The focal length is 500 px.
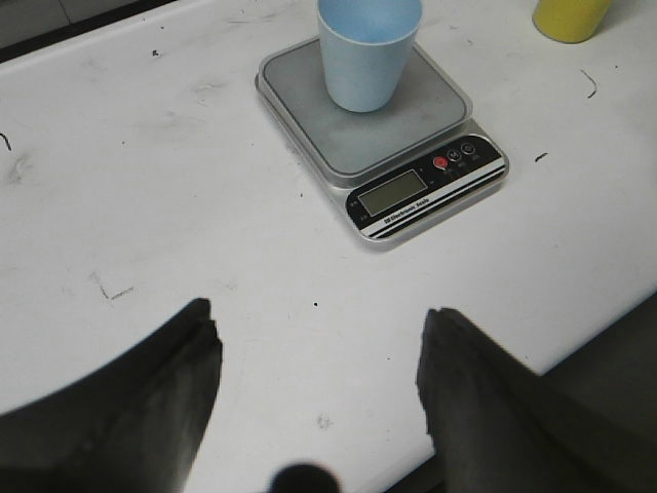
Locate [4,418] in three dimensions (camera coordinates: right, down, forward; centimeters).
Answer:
(-4.4, 2.6, 6.8)

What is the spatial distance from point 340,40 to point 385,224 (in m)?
0.137

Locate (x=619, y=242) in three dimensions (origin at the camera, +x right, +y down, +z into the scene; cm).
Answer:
(23.3, 1.5, 40.8)

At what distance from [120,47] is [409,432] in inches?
17.00

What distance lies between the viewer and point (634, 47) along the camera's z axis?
20.42 inches

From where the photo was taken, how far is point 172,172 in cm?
42.7

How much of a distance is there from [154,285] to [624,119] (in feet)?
1.440

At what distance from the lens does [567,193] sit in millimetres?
429

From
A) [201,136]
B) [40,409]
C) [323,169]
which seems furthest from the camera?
[201,136]

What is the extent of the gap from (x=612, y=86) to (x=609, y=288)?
8.54 inches

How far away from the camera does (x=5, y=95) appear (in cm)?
46.1

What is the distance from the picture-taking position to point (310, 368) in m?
0.351

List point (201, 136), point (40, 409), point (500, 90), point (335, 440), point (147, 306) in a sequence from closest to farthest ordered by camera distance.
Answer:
point (40, 409) < point (335, 440) < point (147, 306) < point (201, 136) < point (500, 90)

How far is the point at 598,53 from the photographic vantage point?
1.682 feet

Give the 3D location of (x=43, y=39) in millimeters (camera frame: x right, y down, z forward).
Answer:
(-277, -179, 493)

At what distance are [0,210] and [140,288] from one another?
0.451 ft

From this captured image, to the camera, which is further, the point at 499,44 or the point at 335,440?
the point at 499,44

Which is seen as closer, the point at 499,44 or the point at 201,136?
the point at 201,136

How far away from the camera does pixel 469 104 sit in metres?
0.431

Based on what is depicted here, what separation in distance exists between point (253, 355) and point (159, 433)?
276 millimetres

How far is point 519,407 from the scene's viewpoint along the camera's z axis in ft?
0.253

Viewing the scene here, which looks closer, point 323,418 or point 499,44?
point 323,418

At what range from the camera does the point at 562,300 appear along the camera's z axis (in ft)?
1.253
